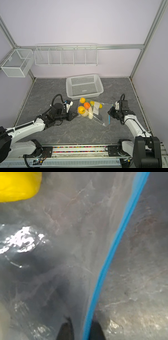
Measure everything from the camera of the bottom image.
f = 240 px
How much distance separates the camera from the spot at (108, 314) (cm)? Answer in JSON.
Answer: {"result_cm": 17.2}
Compute the depth of the spot at (33, 179) in camera coordinates. [cm] Answer in JSON.
Answer: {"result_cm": 15.2}
quick q: the spot at (67, 317) farther from cam than the spot at (122, 319)? Answer in JSON.
Answer: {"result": true}
Quick one: how much further out is the spot at (48, 223) than the spot at (148, 213) (cm)? Answer in JSON.
Answer: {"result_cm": 4.6}
Tell me how far it is between the spot at (108, 314) and the spot at (151, 310). [cm] Answer in JSON.
Answer: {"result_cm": 3.2}
